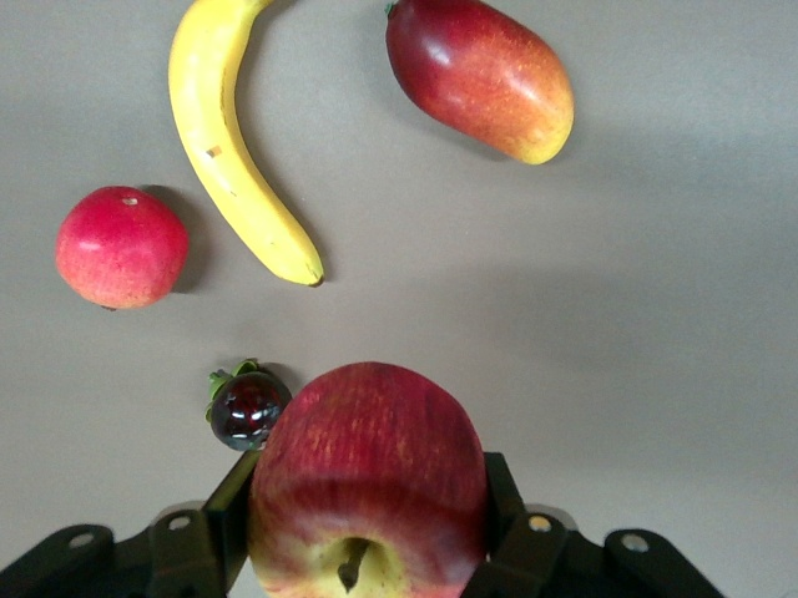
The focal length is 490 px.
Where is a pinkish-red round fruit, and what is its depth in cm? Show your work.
Position in the image: (120, 243)
Opposite edges: (98, 303), (143, 192)
Size in pixels = √((143 - 98)² + (303 - 192)²) = 120 px
Physical size ≈ 7.6 cm
Depth = focal length × physical size / size in pixels = 490 × 7.6 / 120 = 31.0 cm
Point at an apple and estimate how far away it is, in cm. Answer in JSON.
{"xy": [369, 488], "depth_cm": 11.4}
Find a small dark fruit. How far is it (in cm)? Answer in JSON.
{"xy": [251, 398], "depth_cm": 35.0}
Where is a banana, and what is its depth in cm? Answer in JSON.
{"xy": [212, 36], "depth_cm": 27.6}
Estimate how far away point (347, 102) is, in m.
0.31
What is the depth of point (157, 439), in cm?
42.1
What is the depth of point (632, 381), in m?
0.37
